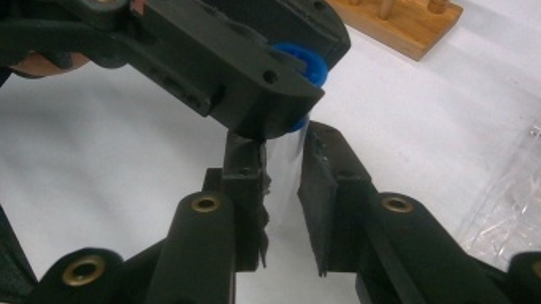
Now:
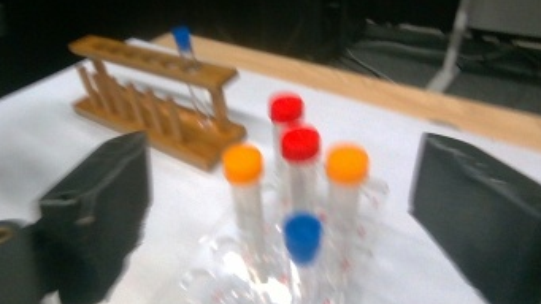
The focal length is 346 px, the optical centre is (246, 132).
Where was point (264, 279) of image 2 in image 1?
out of view
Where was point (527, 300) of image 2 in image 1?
on the gripper
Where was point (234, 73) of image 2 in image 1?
out of view
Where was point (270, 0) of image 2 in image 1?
out of view
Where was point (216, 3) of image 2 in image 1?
out of view
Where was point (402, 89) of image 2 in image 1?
out of view
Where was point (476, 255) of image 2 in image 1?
on the gripper
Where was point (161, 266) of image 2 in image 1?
[382, 164]
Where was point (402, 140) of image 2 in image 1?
out of view
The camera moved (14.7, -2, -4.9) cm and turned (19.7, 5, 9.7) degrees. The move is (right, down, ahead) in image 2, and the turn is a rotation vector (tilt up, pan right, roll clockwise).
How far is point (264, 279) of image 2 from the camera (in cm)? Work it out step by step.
Match in image 1: out of view, so can't triangulate
Estimated depth ≈ 18.0 cm
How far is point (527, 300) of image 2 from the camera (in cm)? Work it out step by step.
Match in image 1: it moves with the camera, so can't triangulate
Estimated depth ≈ 6.7 cm
